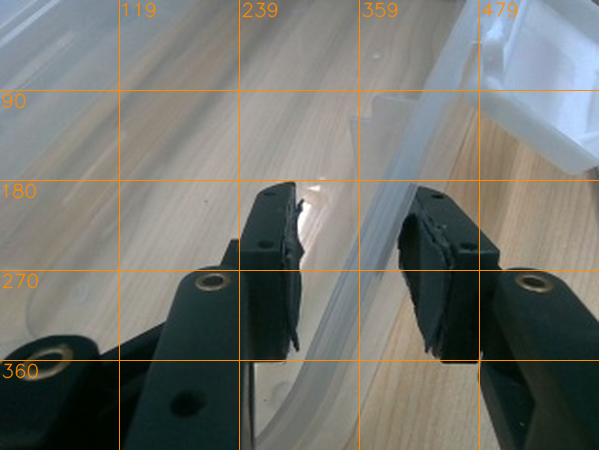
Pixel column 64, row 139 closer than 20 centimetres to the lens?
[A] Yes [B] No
[B]
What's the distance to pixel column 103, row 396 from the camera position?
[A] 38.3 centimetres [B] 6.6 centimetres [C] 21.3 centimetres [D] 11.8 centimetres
[B]
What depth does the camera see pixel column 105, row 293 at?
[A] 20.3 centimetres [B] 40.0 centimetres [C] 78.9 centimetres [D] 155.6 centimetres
[A]
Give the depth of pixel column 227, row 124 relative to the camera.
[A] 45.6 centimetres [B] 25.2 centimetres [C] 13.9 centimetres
[B]
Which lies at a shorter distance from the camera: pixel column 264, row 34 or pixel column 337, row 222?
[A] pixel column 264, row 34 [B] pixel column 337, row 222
[B]
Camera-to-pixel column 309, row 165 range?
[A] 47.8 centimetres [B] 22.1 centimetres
[B]
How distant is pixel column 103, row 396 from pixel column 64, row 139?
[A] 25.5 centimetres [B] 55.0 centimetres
[A]
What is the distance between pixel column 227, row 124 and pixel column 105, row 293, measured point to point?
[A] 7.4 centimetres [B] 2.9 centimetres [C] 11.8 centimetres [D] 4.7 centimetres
[C]
